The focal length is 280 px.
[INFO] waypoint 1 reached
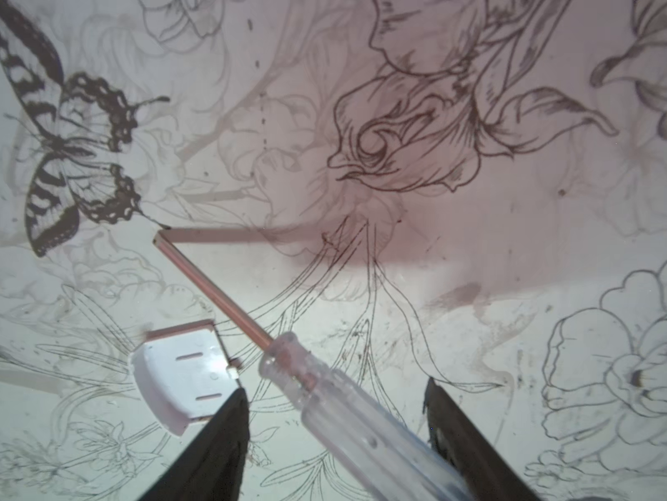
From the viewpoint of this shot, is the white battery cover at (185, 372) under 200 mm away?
Yes

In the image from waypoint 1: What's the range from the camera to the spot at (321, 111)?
97 mm

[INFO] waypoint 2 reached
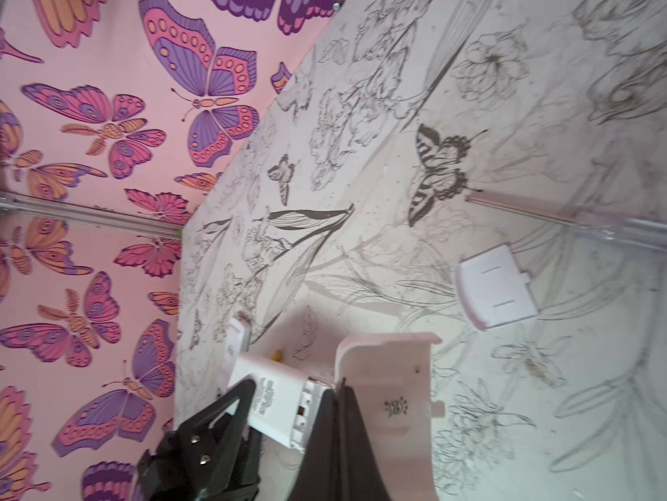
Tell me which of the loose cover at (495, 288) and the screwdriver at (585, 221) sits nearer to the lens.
The screwdriver

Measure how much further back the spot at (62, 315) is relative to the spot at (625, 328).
508 mm

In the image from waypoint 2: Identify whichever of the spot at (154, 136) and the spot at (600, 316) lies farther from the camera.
The spot at (154, 136)

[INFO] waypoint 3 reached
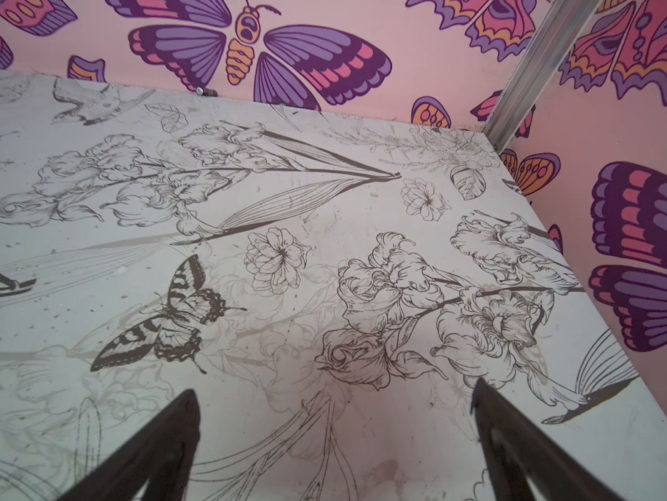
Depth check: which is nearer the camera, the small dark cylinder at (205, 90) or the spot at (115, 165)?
The spot at (115, 165)

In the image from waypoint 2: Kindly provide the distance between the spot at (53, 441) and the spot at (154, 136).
616 mm

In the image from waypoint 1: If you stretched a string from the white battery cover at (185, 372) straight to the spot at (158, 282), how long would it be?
44 mm

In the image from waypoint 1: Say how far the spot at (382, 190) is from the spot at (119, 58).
101 mm

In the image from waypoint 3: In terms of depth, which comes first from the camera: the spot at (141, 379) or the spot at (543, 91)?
The spot at (141, 379)

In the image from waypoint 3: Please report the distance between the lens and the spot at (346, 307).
223 mm

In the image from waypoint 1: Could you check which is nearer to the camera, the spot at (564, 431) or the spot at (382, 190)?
The spot at (382, 190)

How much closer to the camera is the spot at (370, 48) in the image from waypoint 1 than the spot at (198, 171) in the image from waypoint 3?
199 mm

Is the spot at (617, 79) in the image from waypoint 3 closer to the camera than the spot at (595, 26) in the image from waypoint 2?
No

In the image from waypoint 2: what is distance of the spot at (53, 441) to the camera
585 mm

